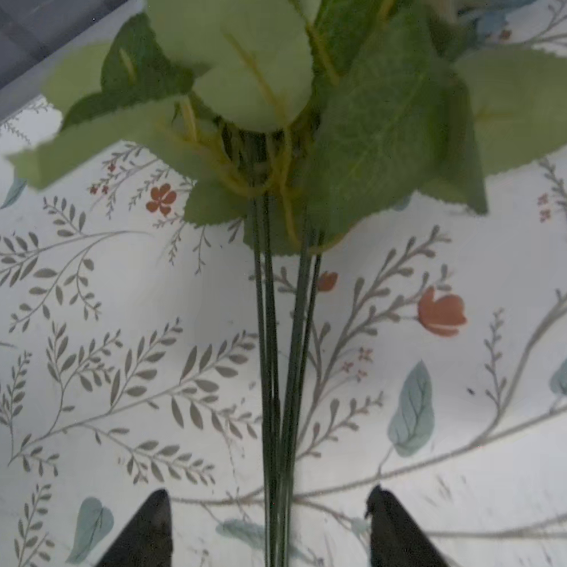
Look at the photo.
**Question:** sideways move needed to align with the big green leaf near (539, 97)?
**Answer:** right 8.0 centimetres

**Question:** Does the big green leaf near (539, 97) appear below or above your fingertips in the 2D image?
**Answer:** above

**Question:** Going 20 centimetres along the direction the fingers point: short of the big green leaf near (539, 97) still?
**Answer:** nope

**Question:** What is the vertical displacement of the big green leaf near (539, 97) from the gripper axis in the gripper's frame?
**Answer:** up 8.4 centimetres

